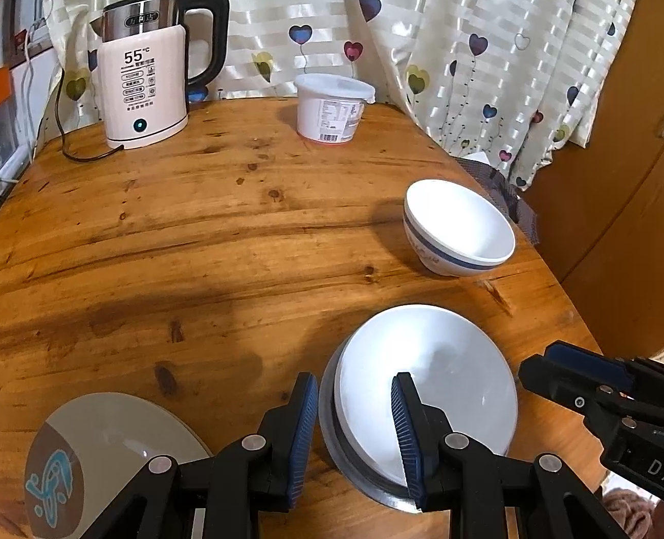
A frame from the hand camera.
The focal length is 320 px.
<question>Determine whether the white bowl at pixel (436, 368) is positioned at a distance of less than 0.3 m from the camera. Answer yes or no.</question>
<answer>Yes</answer>
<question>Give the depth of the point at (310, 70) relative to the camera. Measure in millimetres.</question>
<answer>583 mm</answer>
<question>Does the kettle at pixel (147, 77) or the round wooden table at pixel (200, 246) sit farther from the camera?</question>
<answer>The kettle</answer>
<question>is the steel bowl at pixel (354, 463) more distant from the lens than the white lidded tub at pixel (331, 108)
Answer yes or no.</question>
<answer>No</answer>
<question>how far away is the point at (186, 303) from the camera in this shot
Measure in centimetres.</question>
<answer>23.2 cm</answer>
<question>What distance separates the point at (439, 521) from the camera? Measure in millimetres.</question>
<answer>149 mm</answer>
